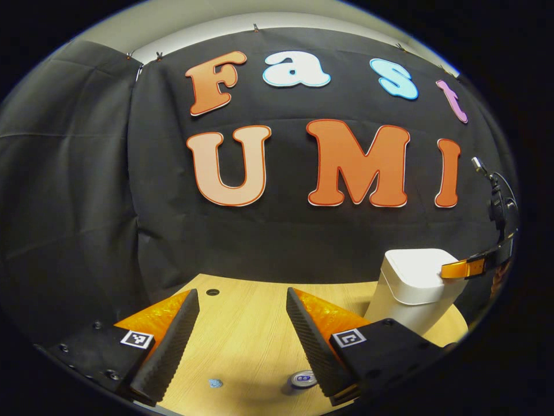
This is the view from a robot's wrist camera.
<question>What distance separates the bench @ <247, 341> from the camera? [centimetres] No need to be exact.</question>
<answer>35</answer>
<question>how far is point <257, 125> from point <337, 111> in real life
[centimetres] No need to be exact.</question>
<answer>27</answer>
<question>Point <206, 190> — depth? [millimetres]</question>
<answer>620</answer>
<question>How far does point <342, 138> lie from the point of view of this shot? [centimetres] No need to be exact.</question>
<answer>50</answer>
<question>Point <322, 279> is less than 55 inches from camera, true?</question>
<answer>Yes.</answer>
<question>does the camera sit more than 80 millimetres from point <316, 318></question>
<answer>Yes.</answer>
